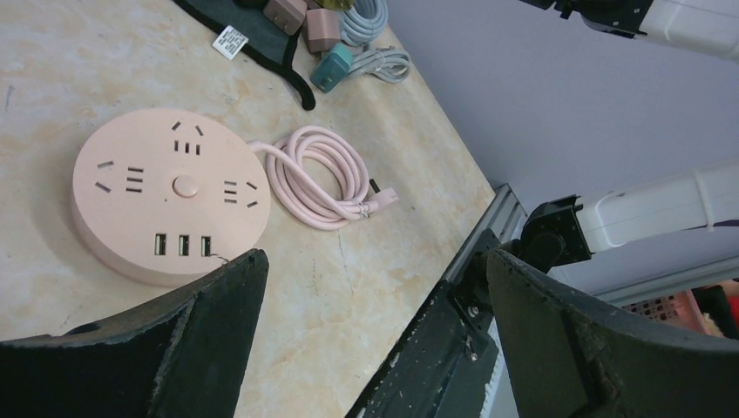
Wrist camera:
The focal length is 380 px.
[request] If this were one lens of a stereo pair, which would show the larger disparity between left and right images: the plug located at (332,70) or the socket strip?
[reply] the socket strip
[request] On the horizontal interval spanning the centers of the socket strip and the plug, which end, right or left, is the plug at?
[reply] right
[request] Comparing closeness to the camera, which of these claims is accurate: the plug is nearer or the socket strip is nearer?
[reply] the socket strip is nearer
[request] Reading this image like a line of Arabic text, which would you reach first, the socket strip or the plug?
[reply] the plug
